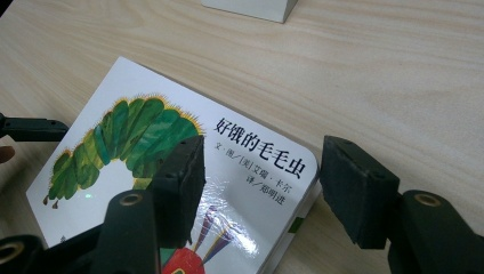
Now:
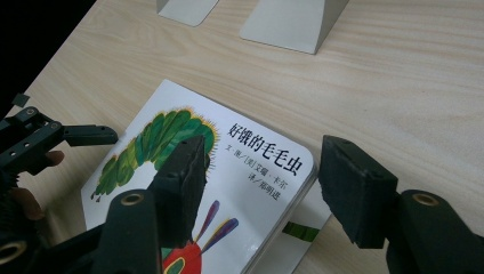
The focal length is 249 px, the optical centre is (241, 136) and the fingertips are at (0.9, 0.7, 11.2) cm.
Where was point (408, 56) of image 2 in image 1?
[385, 24]
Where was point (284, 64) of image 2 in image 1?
[250, 35]
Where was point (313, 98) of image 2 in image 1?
[280, 73]
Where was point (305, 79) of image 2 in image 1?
[272, 51]
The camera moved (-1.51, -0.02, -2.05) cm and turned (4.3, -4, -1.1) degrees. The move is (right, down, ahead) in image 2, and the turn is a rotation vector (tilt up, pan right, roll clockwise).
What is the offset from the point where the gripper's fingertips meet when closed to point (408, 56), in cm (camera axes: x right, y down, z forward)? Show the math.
Same point in image 1: (385, 24)
Lens distortion: small
With the camera's turn undone = (385, 24) rotated by (-4.3, 4, 1.1) degrees = (406, 44)
Parallax in y = 44 - 56 = -12 px
Pixels from centre = 44 - 136 = -92 px
Depth = (focal length · move down - pixels from centre · move ahead) / parallax = (249 · (-0.02) - (-92) · (-2.05)) / (-12) = (-4.98 - 188.6) / (-12) = -193.58 / (-12) = 16.1 cm
Right of the camera ≈ 10.9 cm
Down from the camera ≈ -5.3 cm
From the fingertips = (right, down, depth) - fingertips = (10.9, -5.3, 16.1) - (0.9, 0.7, 11.2) = (10.0, -6.0, 4.9) cm
Between the fingers? no
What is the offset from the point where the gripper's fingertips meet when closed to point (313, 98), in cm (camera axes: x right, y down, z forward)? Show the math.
Same point in image 1: (280, 73)
Lens distortion: small
With the camera's turn undone = (280, 73) rotated by (-4.3, 4, 1.1) degrees = (298, 93)
Parallax in x = 298 - 313 = -15 px
Pixels from centre = 298 - 241 = 57 px
Depth = (focal length · move right - pixels from centre · move ahead) / parallax = (249 · (-1.51) - 57 · (-2.05)) / (-15) = (-375.99 - (-116.85)) / (-15) = -259.14 / (-15) = 17.3 cm
Right of the camera = (x - centre x) · depth / focal length = (313 - 241) · 17.3 / 249 = 5.0 cm
Down from the camera = (y - centre y) · depth / focal length = (98 - 136) · 17.3 / 249 = -2.6 cm
From the fingertips = (right, down, depth) - fingertips = (5.0, -2.6, 17.3) - (0.9, 0.7, 11.2) = (4.1, -3.3, 6.1) cm
Between the fingers? no
